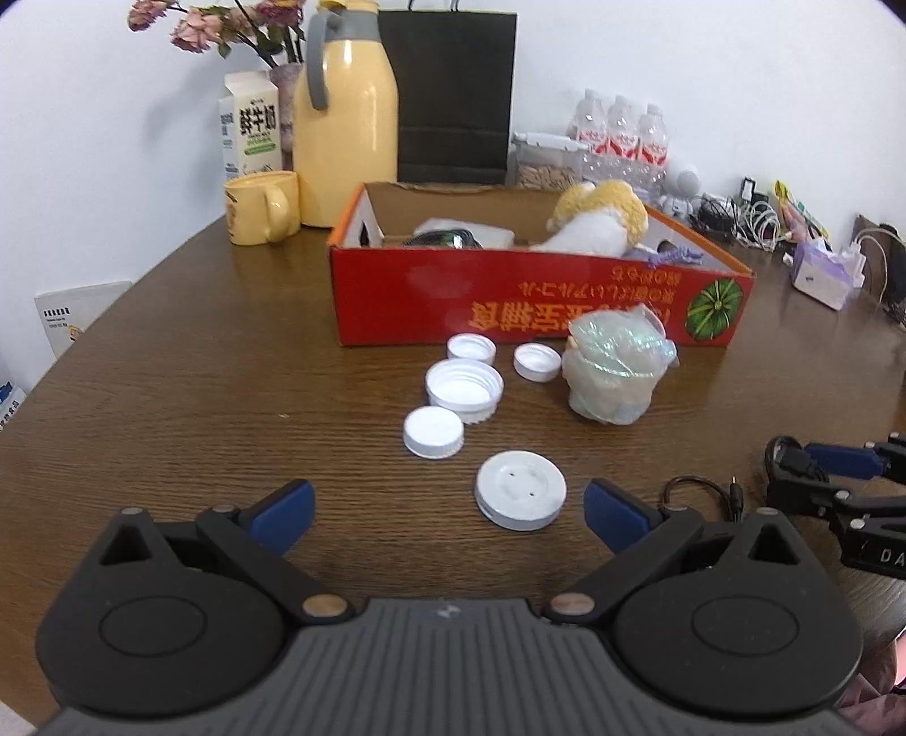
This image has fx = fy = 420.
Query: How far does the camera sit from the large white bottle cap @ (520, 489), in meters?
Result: 0.181 m from the camera.
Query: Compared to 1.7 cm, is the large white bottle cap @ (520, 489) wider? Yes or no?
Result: yes
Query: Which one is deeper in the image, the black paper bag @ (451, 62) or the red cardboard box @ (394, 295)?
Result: The more distant is the black paper bag.
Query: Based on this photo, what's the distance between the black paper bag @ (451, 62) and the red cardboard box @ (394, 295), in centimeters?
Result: About 48.5 cm, straight-line.
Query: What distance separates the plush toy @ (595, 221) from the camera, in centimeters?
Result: 30.7 cm from the camera.
